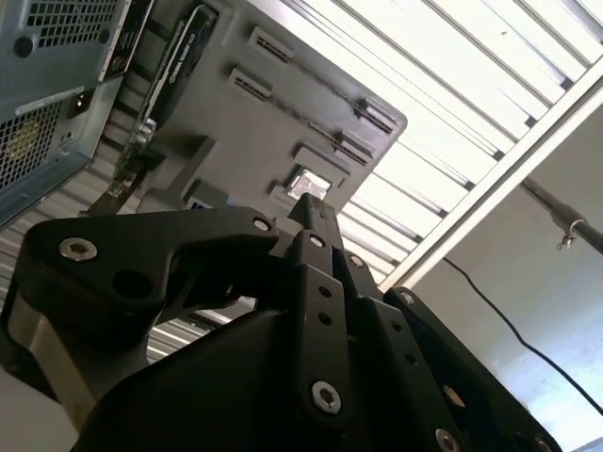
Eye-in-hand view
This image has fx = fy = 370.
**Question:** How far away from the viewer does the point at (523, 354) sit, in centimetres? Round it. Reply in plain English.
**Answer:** The camera's distance to the point at (523, 354) comes out to 157 cm.

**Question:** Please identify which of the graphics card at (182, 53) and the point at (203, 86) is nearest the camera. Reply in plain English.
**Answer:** Between the graphics card at (182, 53) and the point at (203, 86), the lens is nearest to the graphics card at (182, 53).

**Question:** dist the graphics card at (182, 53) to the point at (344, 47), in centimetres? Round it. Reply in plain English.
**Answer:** The estimated distance from the point at (344, 47) to the graphics card at (182, 53) is 14 cm.

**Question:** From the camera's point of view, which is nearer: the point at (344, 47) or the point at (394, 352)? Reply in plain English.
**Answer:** The nearer to the camera, of the point at (344, 47) and the point at (394, 352), is the point at (394, 352).

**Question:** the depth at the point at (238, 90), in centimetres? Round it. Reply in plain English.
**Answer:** From the look of it, the point at (238, 90) is 31 cm from the camera.

